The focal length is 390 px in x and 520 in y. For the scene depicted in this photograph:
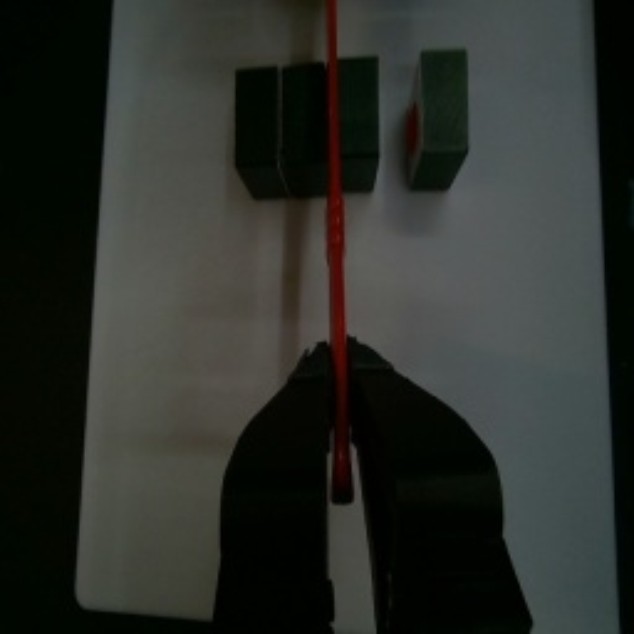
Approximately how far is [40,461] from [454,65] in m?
0.28

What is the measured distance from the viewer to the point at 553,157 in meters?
0.21

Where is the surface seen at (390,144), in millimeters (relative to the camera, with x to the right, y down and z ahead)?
(42, -78, 223)

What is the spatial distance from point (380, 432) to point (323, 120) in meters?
0.14

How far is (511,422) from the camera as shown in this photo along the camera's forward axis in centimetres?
20.3

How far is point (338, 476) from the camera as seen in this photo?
10.5cm

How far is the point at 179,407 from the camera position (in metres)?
0.22

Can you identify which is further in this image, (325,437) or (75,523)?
(75,523)

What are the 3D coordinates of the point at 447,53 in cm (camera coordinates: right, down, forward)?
(6.2, -9.8, 18.5)

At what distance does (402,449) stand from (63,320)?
232 mm

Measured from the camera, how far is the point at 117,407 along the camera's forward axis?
225mm

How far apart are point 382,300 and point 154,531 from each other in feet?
0.52

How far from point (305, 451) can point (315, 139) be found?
14.0cm

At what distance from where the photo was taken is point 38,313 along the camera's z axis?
0.24m

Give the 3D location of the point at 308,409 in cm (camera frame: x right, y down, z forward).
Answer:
(-0.2, 1.5, 9.5)

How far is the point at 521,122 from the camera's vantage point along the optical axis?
21.7cm

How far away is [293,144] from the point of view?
0.621 ft

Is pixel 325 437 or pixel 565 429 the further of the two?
pixel 565 429

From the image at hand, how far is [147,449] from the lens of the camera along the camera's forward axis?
22.1 cm

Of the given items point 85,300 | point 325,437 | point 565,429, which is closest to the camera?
point 325,437

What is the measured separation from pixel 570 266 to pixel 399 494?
0.19m

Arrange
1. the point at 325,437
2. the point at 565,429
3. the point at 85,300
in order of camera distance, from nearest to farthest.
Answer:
the point at 325,437
the point at 565,429
the point at 85,300
